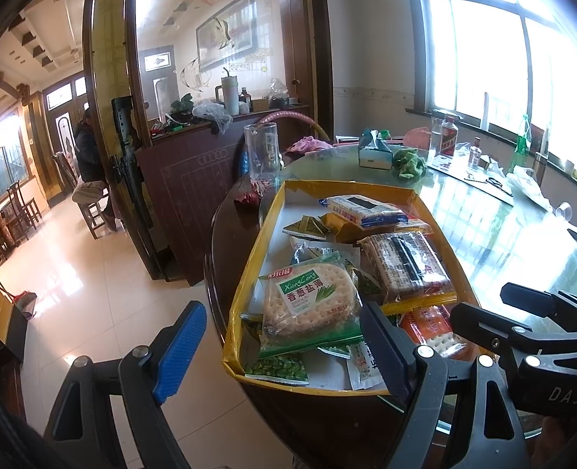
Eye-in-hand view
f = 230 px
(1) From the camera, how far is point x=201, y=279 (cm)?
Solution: 134 centimetres
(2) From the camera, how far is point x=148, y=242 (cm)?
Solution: 117 centimetres
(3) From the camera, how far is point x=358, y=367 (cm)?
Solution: 16 centimetres
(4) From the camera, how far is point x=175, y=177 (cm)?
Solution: 113 centimetres
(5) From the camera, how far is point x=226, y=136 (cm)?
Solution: 126 centimetres
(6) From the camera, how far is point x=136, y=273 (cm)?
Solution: 136 centimetres
